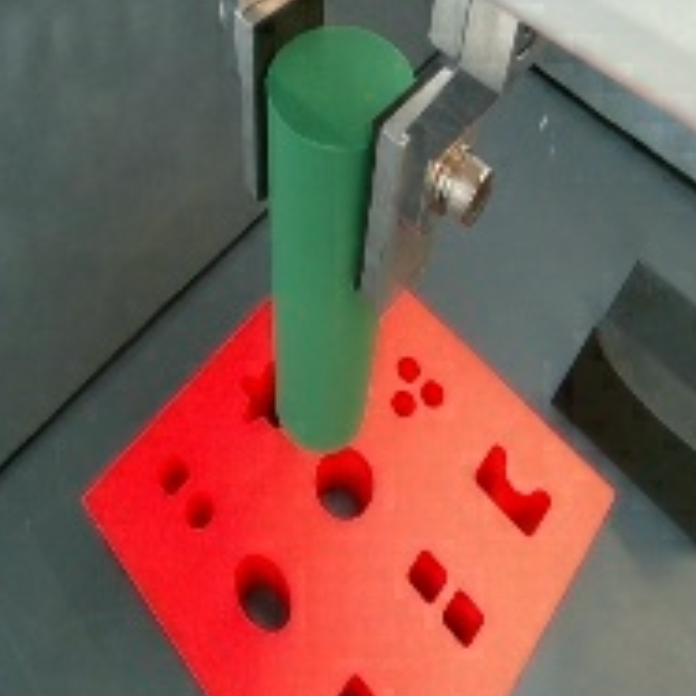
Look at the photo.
Question: How far does the upright green peg @ [325, 247] lie from the point of view of this shot? A rough figure will do. Answer in a sentence.
Answer: From the lens, the upright green peg @ [325, 247] is about 5 inches away.

Question: So how far away from us is the spot at [39, 690] in this picture? A rough figure will do. Answer in a sentence.
Answer: The z-distance from the camera to the spot at [39, 690] is 13 inches.

Question: camera to the spot at [496, 467] distance pls
A rough figure will do. Answer in a sentence.
Answer: Seen from the camera, the spot at [496, 467] lies at a depth of 15 inches.

Question: Which sits closer to the camera, the spot at [102, 94] or the spot at [299, 511], in this frame? Answer in a sentence.
Answer: Of the spot at [102, 94] and the spot at [299, 511], the camera is closer to the spot at [299, 511].

Question: Report the depth value at the spot at [72, 374]. A rough figure will do. Answer in a sentence.
Answer: From the lens, the spot at [72, 374] is about 16 inches away.

Question: The upright green peg @ [325, 247] and the spot at [39, 690]: distance? A rough figure will do. Answer in a sentence.
Answer: The Euclidean distance from the upright green peg @ [325, 247] to the spot at [39, 690] measures 13 inches.

